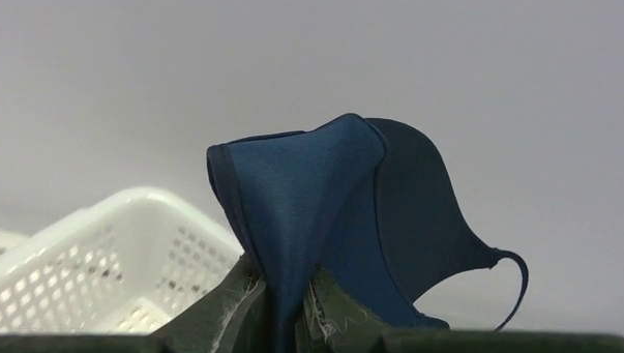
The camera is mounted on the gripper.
From where the camera is, is pixel (550,150) the more distant one compared to pixel (318,215)?
Answer:
yes
From where the camera is, is pixel (563,118) the more distant one compared to pixel (301,24)?
Answer:
yes
From where the camera is, is pixel (172,11) the more distant one compared to pixel (75,192)?
Answer:
no
At what distance from the camera does pixel (66,224) appear, in cm? Digits only.
Answer:
31.0
Estimate the true distance between pixel (66,224) and pixel (318,215). (Unit: cm) Digits only.
Answer:
26.4
Between pixel (550,150) and pixel (75,192), how far is it, in cm? Digits only.
Answer:
38.2
